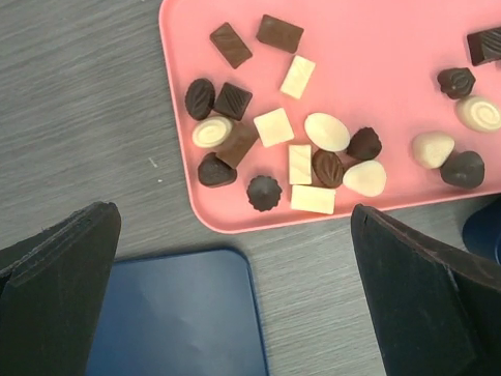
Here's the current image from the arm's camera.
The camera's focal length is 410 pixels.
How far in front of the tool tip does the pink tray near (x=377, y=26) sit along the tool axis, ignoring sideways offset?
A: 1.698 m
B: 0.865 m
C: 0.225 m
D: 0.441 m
C
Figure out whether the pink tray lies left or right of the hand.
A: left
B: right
B
